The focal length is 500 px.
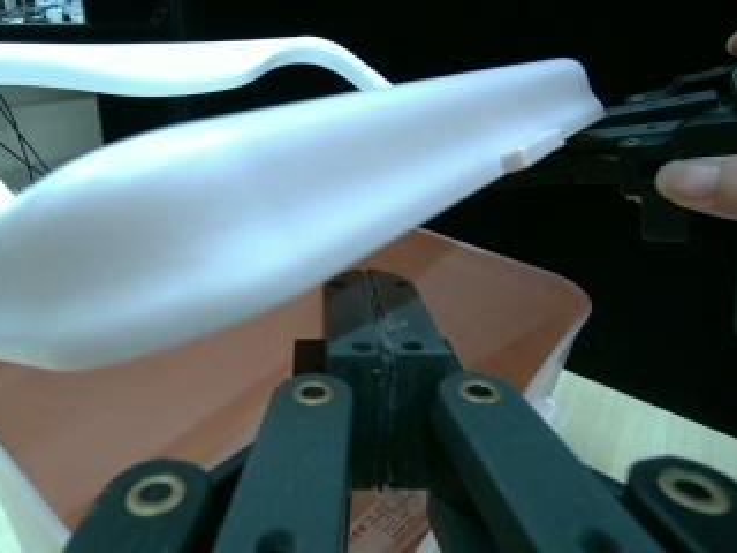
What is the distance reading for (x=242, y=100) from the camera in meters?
1.322

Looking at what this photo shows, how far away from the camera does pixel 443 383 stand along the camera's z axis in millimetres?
73

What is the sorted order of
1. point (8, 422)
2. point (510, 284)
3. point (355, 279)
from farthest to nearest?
point (510, 284)
point (8, 422)
point (355, 279)

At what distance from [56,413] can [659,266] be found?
0.645 meters

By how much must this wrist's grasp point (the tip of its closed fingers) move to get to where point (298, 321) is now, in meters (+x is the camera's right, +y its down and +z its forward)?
(-0.045, 0.021, 0.204)

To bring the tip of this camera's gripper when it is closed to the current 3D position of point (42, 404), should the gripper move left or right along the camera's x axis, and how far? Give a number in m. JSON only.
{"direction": "left", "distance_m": 0.125}

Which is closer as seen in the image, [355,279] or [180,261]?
[180,261]

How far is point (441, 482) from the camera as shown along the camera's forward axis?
74 mm

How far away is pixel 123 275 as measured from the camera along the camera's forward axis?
62 millimetres

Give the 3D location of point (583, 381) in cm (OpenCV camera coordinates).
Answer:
(16.0, 7.8, 38.7)

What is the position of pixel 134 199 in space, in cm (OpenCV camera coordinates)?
(-2.9, -1.0, 6.0)

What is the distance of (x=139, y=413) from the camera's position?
22.9cm

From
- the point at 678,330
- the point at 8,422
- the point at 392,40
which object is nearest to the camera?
the point at 8,422

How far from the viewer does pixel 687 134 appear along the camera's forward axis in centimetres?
18.7

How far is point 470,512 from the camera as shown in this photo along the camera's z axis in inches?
2.65

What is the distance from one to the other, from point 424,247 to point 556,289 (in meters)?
0.072

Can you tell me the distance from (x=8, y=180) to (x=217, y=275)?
1.649 metres

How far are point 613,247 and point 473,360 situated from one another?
44.4 cm

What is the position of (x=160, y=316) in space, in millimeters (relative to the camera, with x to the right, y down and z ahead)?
(-28, 5, 64)

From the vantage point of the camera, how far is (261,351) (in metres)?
0.299

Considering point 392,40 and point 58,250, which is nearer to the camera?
point 58,250

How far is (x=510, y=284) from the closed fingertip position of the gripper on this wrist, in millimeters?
165

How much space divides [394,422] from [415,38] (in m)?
0.906

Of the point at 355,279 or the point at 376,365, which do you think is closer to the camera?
the point at 376,365

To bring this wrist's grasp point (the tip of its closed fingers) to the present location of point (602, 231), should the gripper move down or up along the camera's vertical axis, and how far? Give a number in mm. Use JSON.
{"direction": "up", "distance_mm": 64}

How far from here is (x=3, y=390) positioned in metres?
0.165

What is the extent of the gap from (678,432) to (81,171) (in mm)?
398
